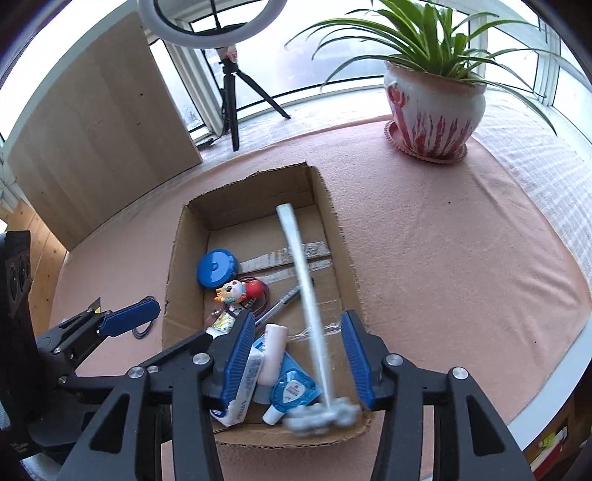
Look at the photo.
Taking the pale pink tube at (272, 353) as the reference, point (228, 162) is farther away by 21.1 cm.
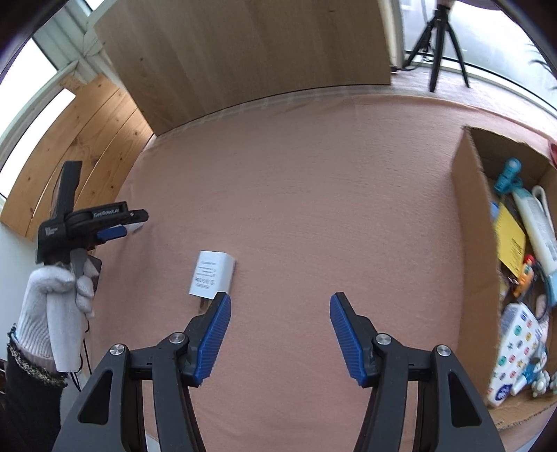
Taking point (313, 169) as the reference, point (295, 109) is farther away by 6.0 cm.
